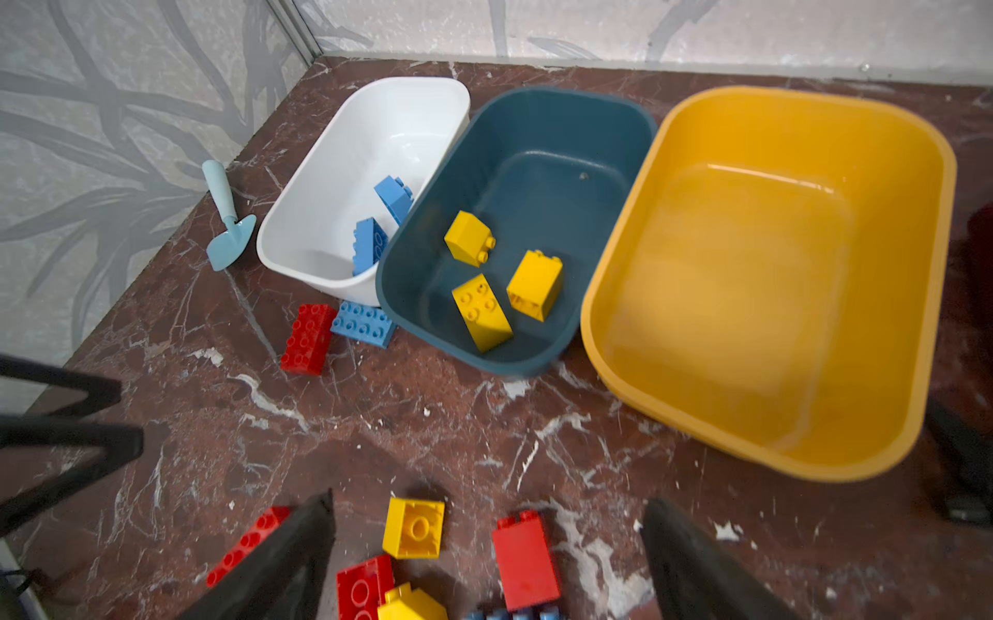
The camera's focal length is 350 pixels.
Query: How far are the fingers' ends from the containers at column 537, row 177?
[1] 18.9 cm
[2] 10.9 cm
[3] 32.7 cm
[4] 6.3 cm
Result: 3
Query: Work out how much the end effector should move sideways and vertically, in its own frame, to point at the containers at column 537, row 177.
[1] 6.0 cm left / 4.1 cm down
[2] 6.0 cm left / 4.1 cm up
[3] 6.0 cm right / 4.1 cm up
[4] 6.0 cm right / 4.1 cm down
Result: 3
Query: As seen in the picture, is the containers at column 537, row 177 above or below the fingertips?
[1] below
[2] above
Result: 2
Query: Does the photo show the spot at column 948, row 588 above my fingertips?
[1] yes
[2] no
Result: 2
